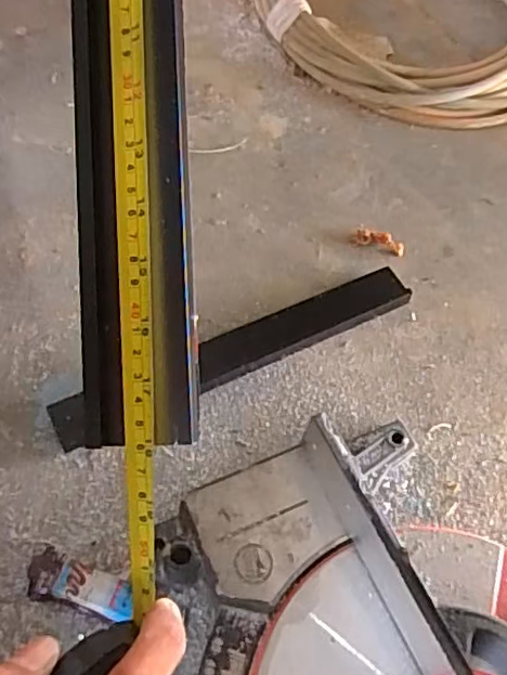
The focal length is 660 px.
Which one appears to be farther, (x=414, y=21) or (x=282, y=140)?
(x=414, y=21)

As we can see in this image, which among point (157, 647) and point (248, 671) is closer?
point (157, 647)

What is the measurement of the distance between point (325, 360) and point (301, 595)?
0.245m

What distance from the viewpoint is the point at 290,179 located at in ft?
2.607

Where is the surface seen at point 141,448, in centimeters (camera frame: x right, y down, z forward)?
(-4.7, 4.7, 28.4)

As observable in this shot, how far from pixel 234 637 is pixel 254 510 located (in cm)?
8.7

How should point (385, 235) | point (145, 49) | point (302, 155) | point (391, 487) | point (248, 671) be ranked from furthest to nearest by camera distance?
point (302, 155) > point (385, 235) > point (391, 487) > point (248, 671) > point (145, 49)

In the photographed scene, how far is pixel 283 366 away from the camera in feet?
2.150

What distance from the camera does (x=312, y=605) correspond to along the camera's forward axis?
1.562 feet

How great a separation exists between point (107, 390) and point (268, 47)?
753 millimetres

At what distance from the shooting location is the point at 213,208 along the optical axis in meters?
0.761

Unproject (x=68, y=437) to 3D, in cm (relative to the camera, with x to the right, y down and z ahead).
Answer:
(-16.3, 8.8, 59.1)

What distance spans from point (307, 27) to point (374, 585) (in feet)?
2.341

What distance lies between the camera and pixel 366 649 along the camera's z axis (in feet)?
1.520

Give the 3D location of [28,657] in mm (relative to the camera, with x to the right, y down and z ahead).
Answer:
(-84, 120, 255)

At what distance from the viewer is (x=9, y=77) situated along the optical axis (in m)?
0.845

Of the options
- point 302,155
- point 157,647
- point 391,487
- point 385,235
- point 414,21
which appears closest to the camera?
point 157,647

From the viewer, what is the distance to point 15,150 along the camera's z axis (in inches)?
30.92

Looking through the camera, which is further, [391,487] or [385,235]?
[385,235]

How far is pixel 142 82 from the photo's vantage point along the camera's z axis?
28.3 cm

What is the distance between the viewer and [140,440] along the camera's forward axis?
285mm

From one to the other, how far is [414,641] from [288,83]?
0.693m

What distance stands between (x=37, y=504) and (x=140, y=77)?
40.6cm
